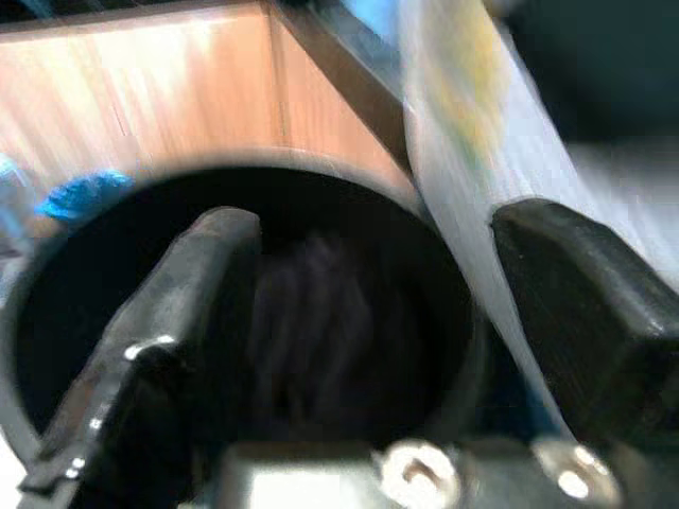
(1) Tell me by how much the spot at pixel <324, 238> is farther from the camera than the spot at pixel <315, 292>.
Solution: 2.9 inches
(2) Give the depth of the spot at pixel <598, 408> relative to the camera.
Solution: 2.6 inches
(3) Estimate the camera's range to the spot at pixel <81, 243>.
Solution: 12.0 inches
(4) Where along the depth axis is the spot at pixel <394, 350>, counting from the camera?
Solution: 11.0 inches
(5) Which one is closer up, the spot at pixel <37, 248> or the spot at pixel <251, 266>?
Solution: the spot at pixel <251, 266>
